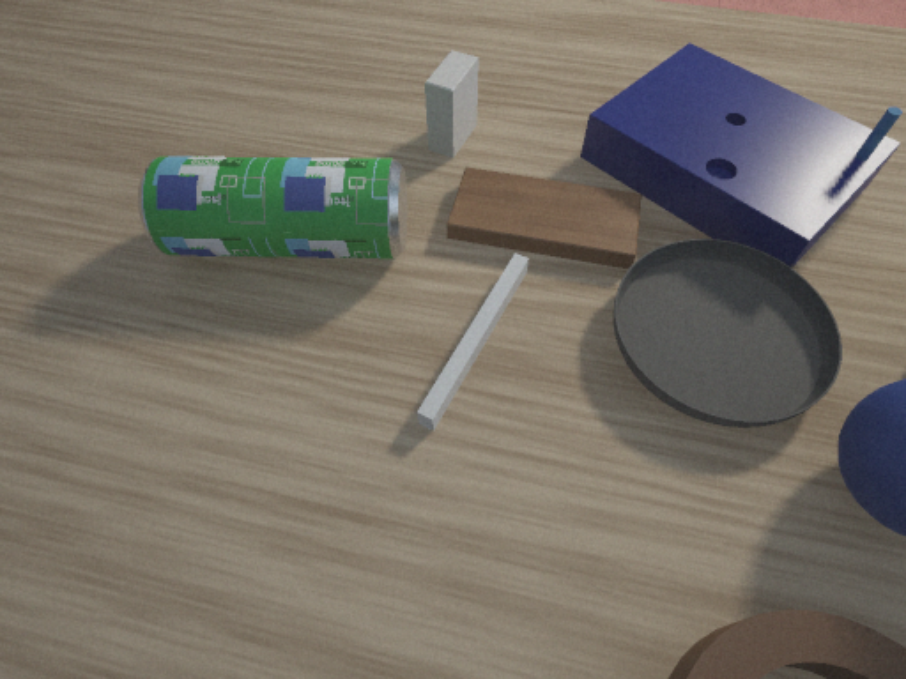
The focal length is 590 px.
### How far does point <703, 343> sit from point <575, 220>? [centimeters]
10 centimetres.

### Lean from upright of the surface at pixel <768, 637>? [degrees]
90 deg.

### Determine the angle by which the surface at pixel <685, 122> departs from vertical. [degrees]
90 deg.

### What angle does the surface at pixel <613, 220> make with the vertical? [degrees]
90 deg.

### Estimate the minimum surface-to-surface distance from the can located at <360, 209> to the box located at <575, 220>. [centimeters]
2 centimetres.

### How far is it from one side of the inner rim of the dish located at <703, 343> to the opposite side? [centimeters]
11 centimetres.

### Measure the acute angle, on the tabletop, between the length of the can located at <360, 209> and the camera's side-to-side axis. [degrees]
2 deg.

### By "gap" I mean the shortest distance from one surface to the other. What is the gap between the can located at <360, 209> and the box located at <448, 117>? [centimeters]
5 centimetres.

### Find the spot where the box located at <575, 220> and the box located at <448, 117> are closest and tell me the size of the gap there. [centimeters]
2 centimetres.

